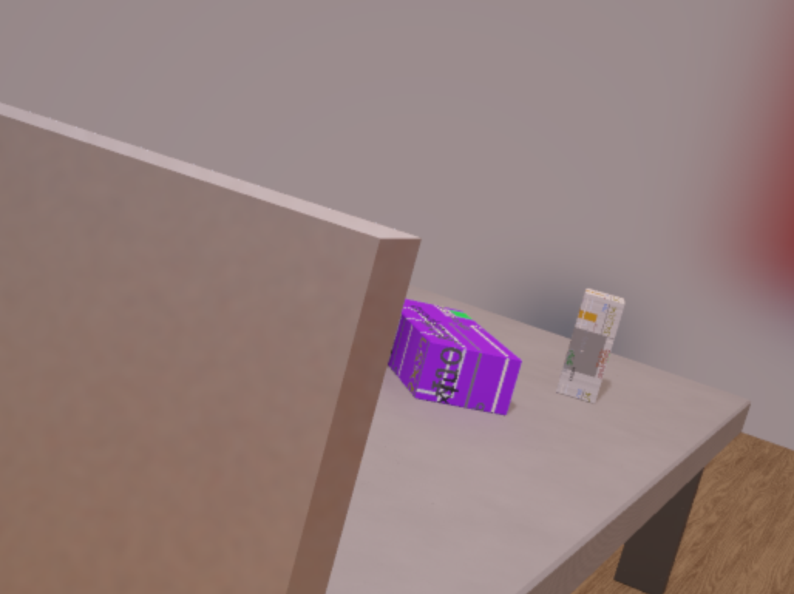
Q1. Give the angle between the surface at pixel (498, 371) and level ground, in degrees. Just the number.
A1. 90

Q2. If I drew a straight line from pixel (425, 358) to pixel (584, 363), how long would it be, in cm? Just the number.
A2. 16.5

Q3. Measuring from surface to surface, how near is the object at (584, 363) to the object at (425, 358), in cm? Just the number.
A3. 7.0

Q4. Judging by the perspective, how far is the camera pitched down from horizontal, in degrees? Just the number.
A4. 10

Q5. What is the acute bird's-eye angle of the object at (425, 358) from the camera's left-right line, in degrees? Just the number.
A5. 76

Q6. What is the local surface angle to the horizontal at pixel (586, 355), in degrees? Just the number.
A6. 90

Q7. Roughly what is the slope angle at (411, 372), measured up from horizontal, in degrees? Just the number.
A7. 90

